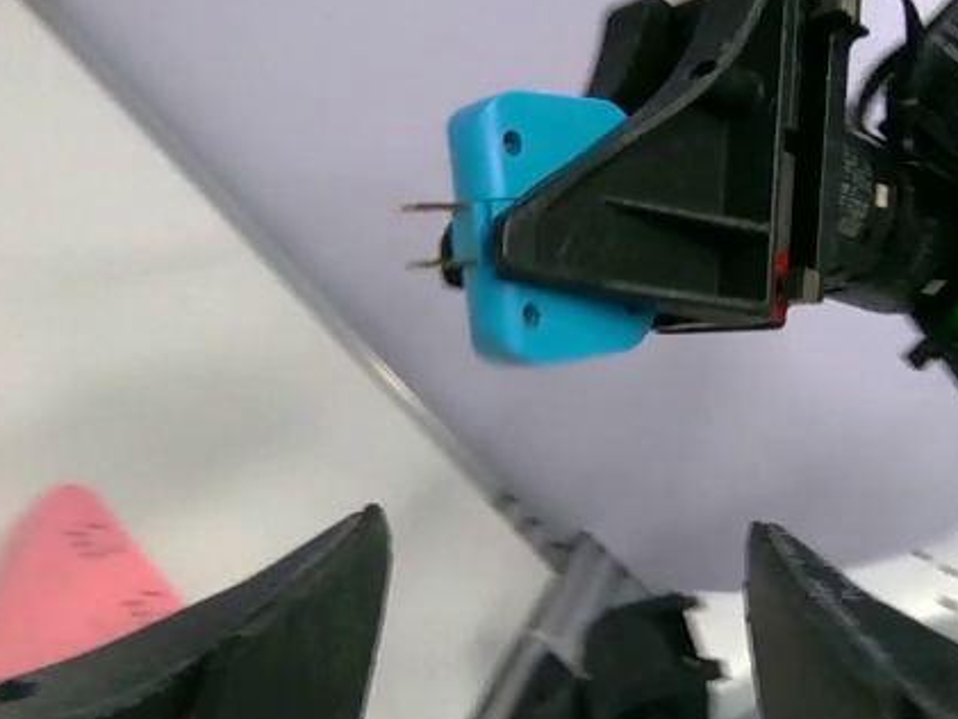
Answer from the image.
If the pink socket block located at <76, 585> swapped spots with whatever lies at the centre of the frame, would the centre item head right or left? Left.
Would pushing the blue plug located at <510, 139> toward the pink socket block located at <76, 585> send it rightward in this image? No.
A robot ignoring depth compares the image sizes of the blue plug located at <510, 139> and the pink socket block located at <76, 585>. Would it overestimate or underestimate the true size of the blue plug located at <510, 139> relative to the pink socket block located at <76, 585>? Overestimate.
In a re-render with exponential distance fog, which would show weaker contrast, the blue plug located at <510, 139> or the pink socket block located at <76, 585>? The pink socket block.
